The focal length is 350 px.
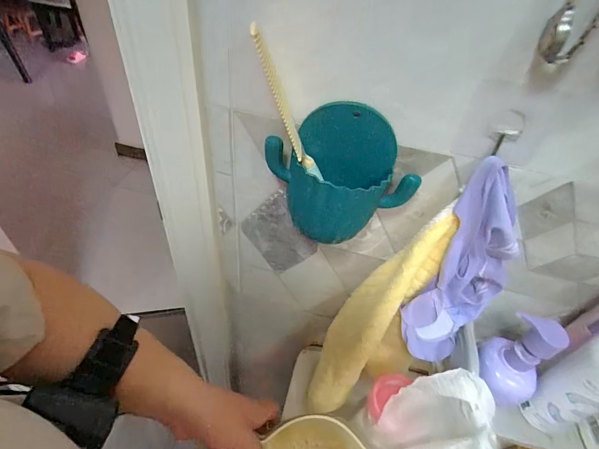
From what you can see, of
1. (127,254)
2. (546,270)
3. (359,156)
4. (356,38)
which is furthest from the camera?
(127,254)

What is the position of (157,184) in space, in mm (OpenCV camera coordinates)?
(-173, -49, 427)

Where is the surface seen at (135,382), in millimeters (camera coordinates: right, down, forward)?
(-150, 144, 321)

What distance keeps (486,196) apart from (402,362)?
26.0 cm

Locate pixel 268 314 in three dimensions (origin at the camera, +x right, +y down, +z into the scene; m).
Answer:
(-0.047, 0.136, 0.530)

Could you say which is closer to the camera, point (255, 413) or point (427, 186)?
point (427, 186)

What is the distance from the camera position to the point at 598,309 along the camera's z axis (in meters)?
0.35

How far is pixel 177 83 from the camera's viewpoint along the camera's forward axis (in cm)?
31.5

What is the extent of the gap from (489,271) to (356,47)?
23.5cm

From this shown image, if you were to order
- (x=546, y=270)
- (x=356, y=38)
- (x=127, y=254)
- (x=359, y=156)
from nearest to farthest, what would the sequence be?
(x=356, y=38)
(x=359, y=156)
(x=546, y=270)
(x=127, y=254)

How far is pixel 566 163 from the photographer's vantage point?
286 mm

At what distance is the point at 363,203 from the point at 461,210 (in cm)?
8.6

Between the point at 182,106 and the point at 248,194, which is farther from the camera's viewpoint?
the point at 248,194

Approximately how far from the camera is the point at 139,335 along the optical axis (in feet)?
1.11

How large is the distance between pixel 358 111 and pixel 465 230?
0.14 metres

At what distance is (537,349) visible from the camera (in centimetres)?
34.1

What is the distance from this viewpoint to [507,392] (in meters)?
0.37

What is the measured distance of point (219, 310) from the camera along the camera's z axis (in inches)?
21.39

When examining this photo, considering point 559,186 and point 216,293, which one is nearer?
point 559,186

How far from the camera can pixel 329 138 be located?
0.31 metres

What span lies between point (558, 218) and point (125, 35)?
0.42 metres

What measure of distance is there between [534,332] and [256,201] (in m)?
0.31

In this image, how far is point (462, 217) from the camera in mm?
307
